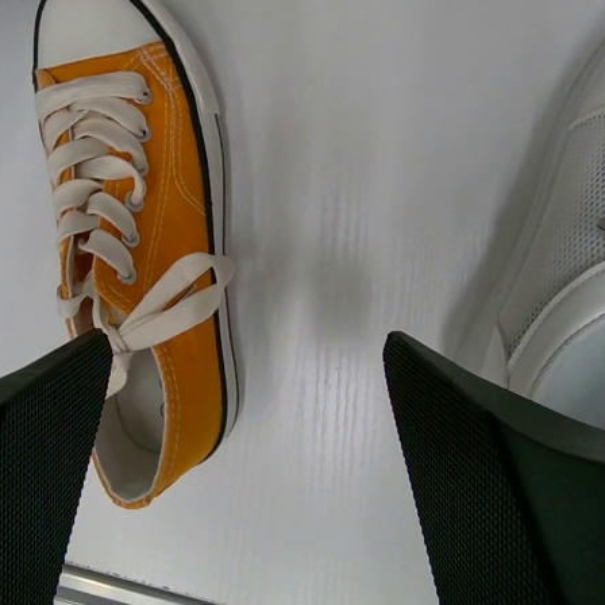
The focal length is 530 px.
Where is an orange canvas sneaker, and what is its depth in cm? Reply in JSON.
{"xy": [126, 104], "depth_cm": 23.2}
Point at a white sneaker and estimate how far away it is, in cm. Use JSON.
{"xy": [577, 327], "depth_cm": 17.8}
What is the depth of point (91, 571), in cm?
31.7
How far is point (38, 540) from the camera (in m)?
0.103
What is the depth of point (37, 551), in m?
0.103
